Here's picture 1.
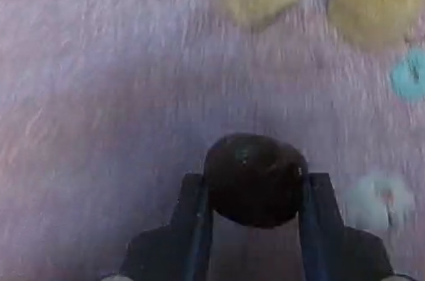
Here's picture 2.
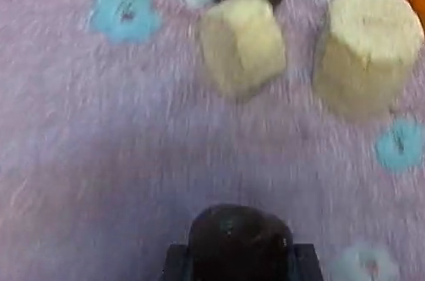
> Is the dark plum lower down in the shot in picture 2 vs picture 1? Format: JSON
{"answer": "yes"}
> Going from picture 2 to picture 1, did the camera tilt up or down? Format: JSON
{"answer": "down"}
